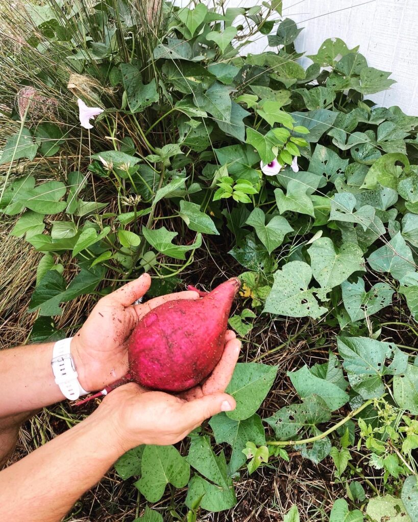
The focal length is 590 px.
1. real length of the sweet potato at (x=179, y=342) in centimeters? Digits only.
22
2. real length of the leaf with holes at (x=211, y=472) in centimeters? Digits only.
9
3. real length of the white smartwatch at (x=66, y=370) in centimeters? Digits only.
8
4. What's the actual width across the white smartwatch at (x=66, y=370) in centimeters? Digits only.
3
